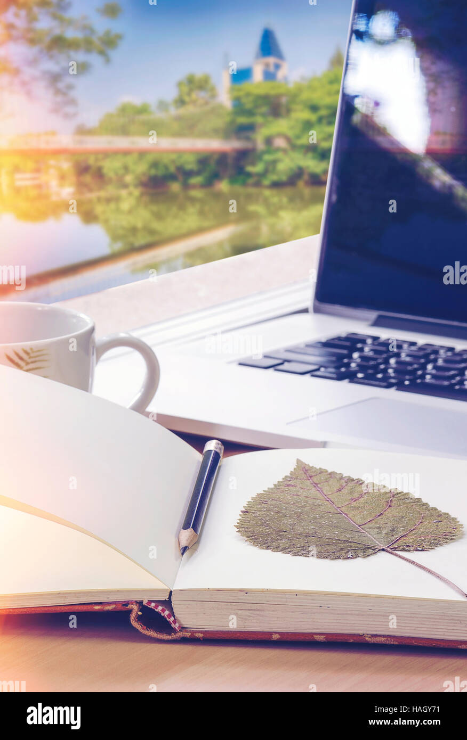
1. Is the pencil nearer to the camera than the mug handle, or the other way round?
pencil
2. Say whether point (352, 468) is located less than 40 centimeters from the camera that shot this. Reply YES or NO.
NO.
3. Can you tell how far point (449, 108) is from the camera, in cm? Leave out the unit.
91.2
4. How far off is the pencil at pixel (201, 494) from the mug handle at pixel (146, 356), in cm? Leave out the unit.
15.9
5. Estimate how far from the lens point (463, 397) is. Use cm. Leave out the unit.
75.6
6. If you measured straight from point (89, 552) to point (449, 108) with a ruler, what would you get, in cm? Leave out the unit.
54.5
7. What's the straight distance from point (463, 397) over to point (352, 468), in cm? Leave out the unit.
16.3
